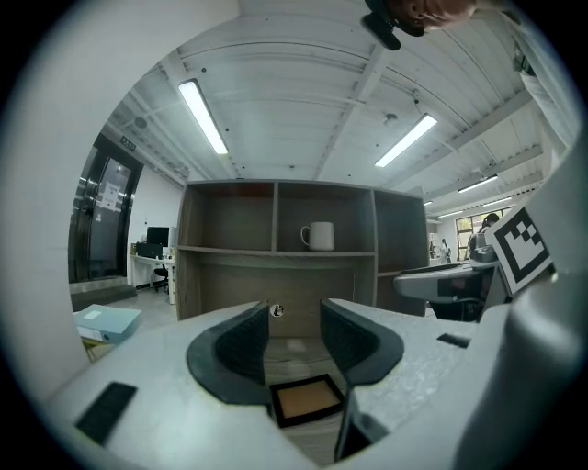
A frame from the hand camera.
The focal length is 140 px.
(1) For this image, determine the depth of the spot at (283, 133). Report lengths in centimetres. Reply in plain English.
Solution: Looking through the camera, the spot at (283, 133) is about 199.8 centimetres away.
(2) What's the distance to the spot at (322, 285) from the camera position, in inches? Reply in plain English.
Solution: From the lens, the spot at (322, 285) is about 19.7 inches away.
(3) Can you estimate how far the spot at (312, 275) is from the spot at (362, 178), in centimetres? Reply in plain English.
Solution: Between the spot at (362, 178) and the spot at (312, 275), the distance is 354.5 centimetres.
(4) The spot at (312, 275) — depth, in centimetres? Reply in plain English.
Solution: The spot at (312, 275) is at a depth of 50.1 centimetres.
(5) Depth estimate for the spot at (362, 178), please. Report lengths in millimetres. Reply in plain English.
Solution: The range from the camera to the spot at (362, 178) is 3207 millimetres.
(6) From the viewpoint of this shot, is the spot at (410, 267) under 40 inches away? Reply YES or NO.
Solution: YES.
